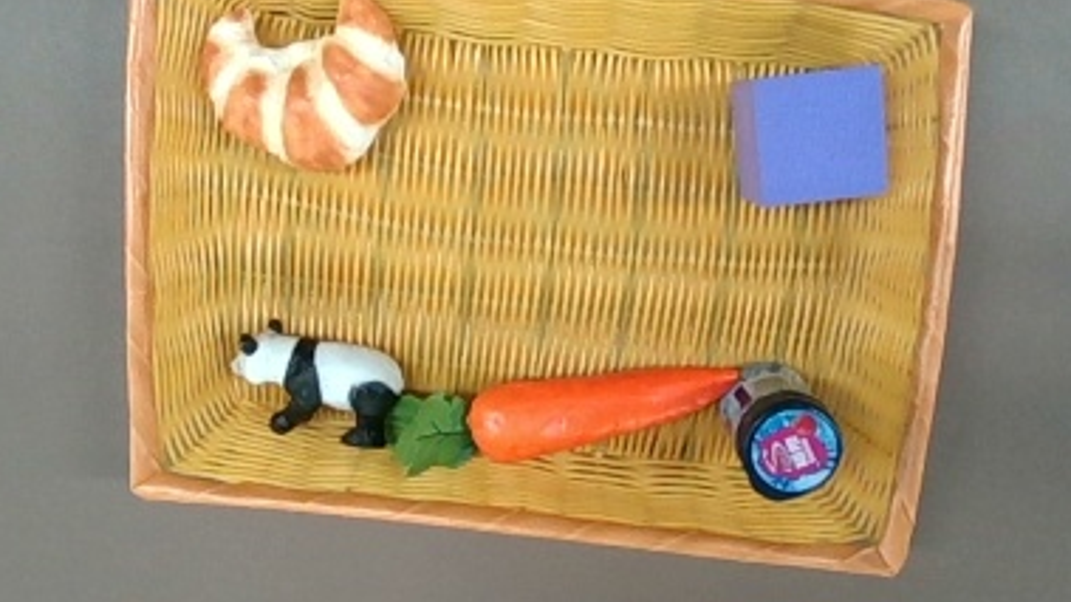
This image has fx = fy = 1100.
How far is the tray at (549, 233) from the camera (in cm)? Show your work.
Actual size ≈ 39.7 cm
Opposite edges: (127, 202), (950, 288)
Size in pixels = √((950 − 127)² + (288 − 202)²) = 827 px
Depth = focal length × actual size / size in pixels = 1100 × 39.7 / 827 = 52.8 cm
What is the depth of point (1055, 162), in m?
0.575
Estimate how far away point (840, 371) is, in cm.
57.8
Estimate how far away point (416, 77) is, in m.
0.576
